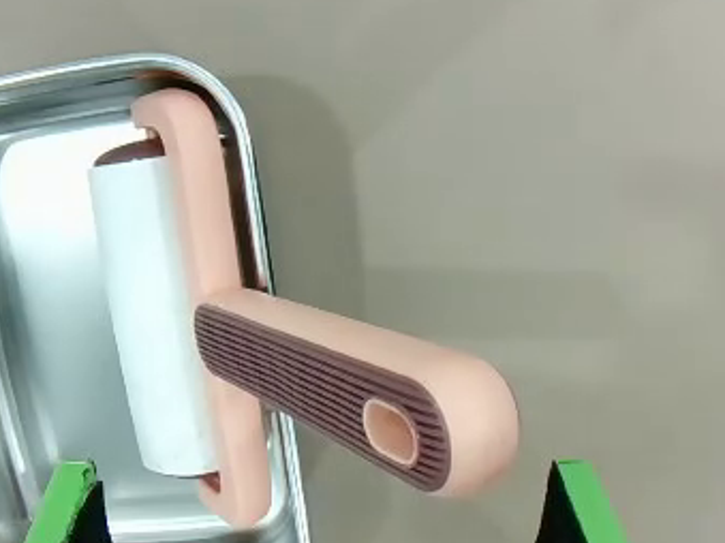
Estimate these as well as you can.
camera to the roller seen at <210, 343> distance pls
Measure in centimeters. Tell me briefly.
In camera coordinates, the roller seen at <210, 343> has a depth of 20.5 centimetres.
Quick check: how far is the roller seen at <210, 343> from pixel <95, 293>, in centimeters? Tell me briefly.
The roller seen at <210, 343> and pixel <95, 293> are 8.5 centimetres apart.
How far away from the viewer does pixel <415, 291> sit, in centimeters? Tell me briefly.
Measured from the camera, pixel <415, 291> is 27.2 centimetres away.
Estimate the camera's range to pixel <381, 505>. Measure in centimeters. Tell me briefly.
Pixel <381, 505> sits 28.7 centimetres from the camera.
